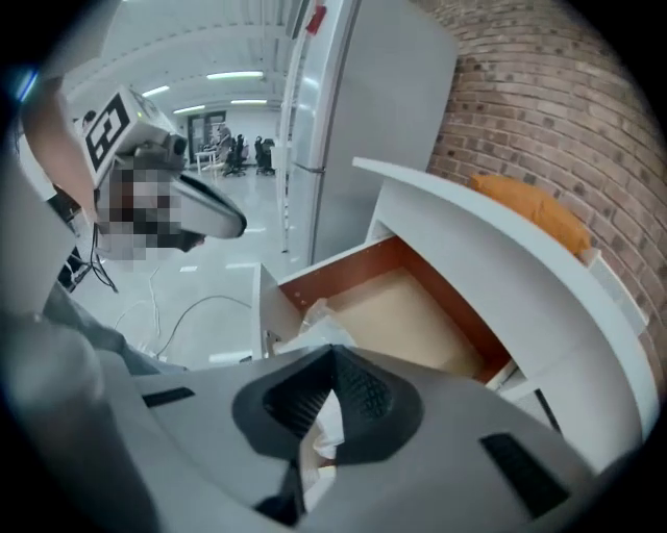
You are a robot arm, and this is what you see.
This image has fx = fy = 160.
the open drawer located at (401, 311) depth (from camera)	29.6 centimetres.
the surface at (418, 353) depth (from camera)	23.6 centimetres.
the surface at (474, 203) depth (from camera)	7.7 centimetres.
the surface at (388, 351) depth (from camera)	25.2 centimetres.
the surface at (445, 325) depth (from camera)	25.2 centimetres.
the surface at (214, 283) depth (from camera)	99.7 centimetres.
